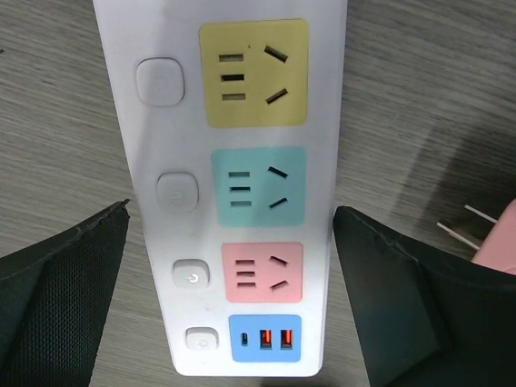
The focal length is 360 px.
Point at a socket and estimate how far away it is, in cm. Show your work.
Position in the image: (253, 60)
Edges: (253, 22), (257, 126)
Size in the image = sqrt((257 - 253)^2 + (126 - 22)^2) = 104 px
Actual size: about 3.3 cm
Distance from the camera = focal length * actual size / size in the image = 360 * 3.3 / 104 = 11.4 cm
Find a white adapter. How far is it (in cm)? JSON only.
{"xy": [223, 42], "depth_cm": 11.0}
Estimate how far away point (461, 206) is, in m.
0.17
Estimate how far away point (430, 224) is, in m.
0.17
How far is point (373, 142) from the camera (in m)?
0.15
